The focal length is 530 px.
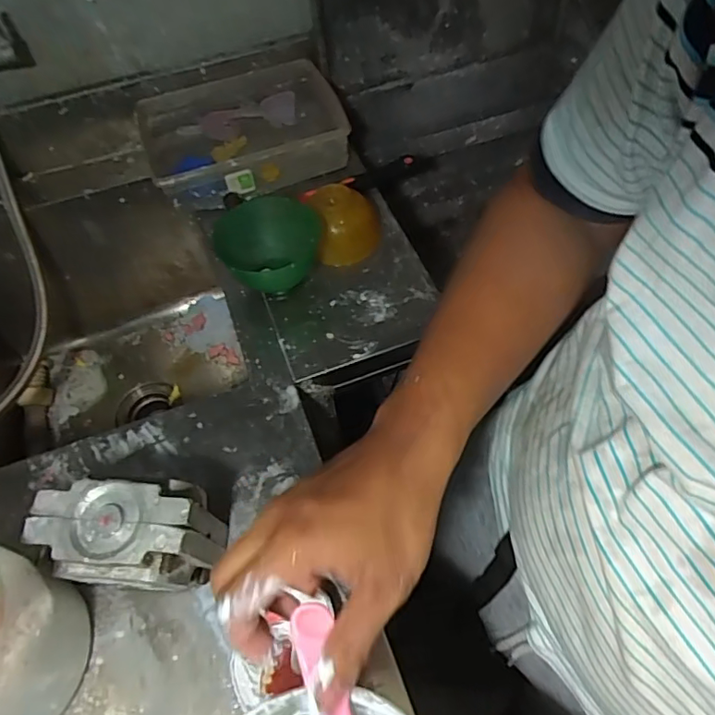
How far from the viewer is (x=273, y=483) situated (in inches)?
20.44

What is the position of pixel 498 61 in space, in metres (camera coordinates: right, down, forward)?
(0.231, -0.487, 0.868)

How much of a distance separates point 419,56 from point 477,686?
48.37 inches

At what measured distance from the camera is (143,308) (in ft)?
3.164

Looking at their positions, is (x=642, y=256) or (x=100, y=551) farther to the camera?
(x=100, y=551)

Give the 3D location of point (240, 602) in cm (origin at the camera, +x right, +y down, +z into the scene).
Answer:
(-5.9, 12.3, 26.6)

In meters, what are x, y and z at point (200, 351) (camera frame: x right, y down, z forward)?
(-0.281, -0.011, 0.946)

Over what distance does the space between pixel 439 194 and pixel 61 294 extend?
27.53 inches

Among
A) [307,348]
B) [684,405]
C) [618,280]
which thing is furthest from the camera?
[307,348]

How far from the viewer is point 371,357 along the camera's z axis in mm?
597

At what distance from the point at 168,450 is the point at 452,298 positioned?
0.347m

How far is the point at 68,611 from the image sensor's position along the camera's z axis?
453 mm

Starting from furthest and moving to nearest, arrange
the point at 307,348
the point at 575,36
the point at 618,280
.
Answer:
1. the point at 575,36
2. the point at 307,348
3. the point at 618,280

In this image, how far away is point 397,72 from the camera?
833 millimetres

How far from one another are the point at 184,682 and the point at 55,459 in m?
0.253

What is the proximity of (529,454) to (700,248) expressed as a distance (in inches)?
7.08

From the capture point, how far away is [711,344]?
245 millimetres

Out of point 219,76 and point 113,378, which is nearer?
point 219,76

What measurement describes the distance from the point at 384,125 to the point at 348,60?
10.9 cm

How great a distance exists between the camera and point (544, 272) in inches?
15.07

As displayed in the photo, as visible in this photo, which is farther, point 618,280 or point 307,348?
point 307,348

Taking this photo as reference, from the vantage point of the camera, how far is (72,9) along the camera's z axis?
66.2 cm

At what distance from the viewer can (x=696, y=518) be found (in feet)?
0.830
